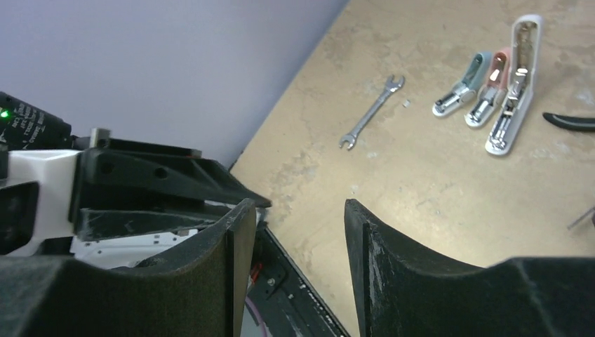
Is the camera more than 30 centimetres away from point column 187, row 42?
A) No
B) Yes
B)

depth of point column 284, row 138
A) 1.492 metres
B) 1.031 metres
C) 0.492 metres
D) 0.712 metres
D)

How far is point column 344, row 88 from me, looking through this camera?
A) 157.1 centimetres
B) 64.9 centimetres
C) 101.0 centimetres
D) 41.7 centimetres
B)

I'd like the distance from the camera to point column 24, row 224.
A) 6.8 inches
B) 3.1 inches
A)

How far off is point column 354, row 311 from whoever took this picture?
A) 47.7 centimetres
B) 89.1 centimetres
A)

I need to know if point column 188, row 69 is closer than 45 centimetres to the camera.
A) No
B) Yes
A)

